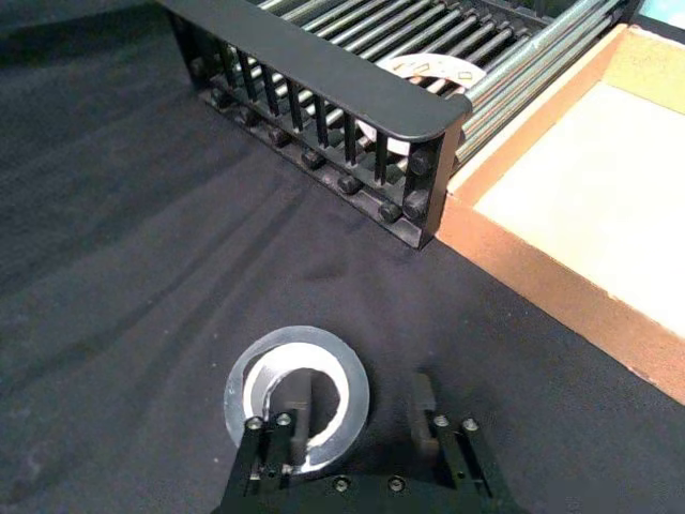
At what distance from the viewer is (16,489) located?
176 mm

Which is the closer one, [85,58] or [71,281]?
[71,281]

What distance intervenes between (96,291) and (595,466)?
253 millimetres

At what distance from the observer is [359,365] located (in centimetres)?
18.6

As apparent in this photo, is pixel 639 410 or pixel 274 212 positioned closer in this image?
pixel 639 410

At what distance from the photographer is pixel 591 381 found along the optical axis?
0.189 meters

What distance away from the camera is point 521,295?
0.214 metres

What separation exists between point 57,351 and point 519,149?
277 millimetres

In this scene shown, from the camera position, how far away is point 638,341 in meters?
0.177

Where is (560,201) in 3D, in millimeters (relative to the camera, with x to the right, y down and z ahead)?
(125, -36, 244)

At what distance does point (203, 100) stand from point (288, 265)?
16.7 cm

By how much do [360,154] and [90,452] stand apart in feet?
0.659

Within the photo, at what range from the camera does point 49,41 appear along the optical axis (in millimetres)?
376

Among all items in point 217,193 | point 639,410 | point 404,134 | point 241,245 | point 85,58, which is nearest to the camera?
point 404,134

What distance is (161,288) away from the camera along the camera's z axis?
22.7 centimetres

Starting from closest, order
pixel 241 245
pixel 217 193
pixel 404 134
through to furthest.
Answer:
pixel 404 134
pixel 241 245
pixel 217 193

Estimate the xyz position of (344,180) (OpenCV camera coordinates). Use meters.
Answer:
(-0.001, -0.048, 0.246)

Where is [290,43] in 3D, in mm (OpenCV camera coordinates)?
(-26, -103, 196)

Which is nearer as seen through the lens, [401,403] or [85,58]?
[401,403]

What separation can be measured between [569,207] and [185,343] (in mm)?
224

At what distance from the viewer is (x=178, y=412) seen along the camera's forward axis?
19.0 centimetres

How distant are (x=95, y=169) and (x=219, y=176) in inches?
3.44

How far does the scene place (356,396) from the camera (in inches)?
7.01
